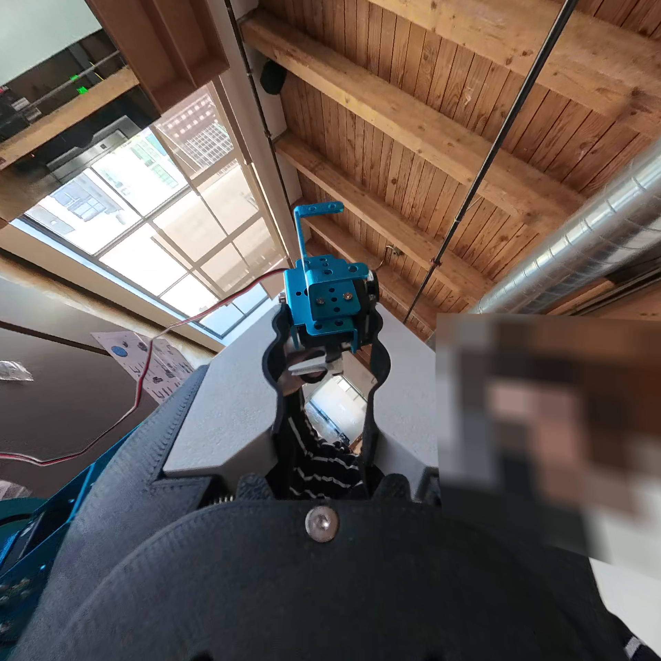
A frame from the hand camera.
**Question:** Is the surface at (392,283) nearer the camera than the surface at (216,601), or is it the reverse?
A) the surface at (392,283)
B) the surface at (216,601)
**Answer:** B)

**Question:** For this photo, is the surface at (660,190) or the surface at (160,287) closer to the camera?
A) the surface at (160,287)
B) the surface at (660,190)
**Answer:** B)

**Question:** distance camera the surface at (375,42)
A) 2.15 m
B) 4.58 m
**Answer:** A)

